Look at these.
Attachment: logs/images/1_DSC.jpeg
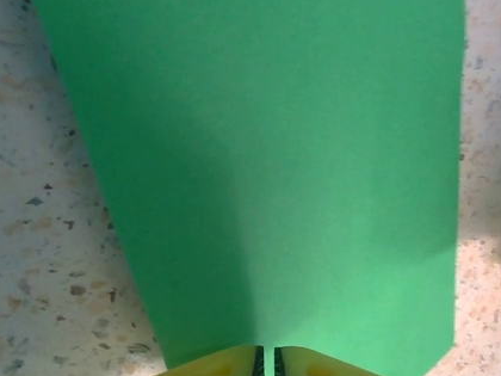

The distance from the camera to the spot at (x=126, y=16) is 8cm.
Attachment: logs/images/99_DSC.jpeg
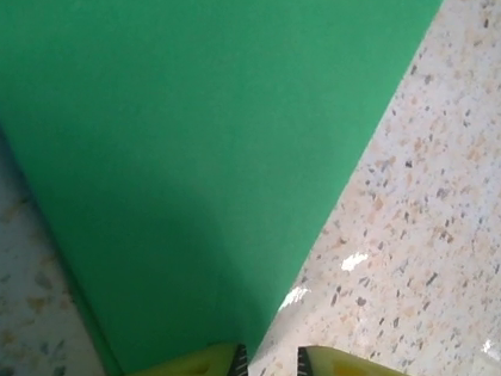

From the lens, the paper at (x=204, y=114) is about 7cm away.
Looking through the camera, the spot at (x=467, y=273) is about 15cm away.
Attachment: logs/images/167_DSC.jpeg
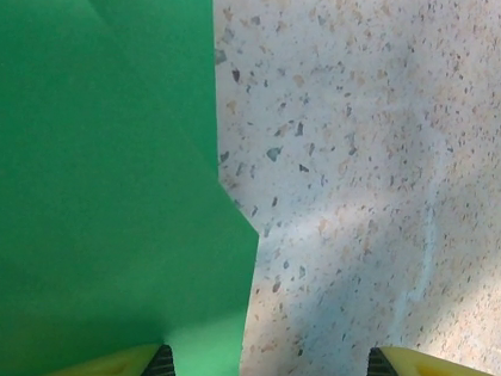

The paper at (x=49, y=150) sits 7cm from the camera.
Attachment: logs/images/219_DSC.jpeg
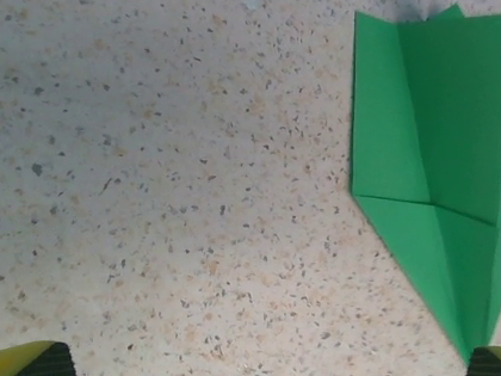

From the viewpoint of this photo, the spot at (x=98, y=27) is 18cm away.
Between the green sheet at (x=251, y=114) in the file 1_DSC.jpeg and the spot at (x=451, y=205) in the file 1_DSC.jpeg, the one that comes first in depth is the green sheet at (x=251, y=114) in the file 1_DSC.jpeg.
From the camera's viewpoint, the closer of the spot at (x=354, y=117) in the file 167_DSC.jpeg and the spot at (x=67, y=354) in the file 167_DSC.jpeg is the spot at (x=67, y=354) in the file 167_DSC.jpeg.
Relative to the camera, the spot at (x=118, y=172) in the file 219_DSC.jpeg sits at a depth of 18cm.
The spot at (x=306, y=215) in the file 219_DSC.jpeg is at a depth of 22cm.
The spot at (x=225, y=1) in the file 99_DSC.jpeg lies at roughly 7cm from the camera.
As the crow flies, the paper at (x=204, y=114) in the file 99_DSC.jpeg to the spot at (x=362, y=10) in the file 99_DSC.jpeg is 4cm.
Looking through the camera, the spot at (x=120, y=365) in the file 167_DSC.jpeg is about 8cm away.
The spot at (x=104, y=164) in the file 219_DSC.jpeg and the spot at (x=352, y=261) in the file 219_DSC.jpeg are 12cm apart.
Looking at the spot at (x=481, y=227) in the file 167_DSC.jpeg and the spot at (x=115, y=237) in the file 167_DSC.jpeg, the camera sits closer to the spot at (x=115, y=237) in the file 167_DSC.jpeg.
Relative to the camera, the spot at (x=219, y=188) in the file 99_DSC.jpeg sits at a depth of 8cm.
